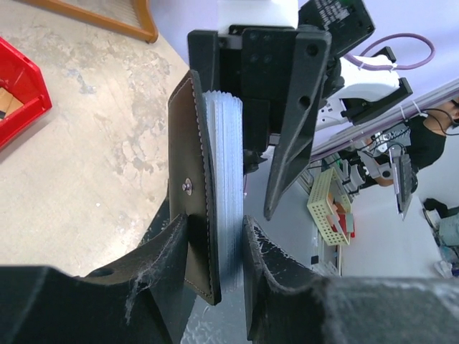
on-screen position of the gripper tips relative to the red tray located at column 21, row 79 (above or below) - below
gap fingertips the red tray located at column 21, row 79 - 16 in
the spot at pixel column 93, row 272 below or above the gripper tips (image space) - below
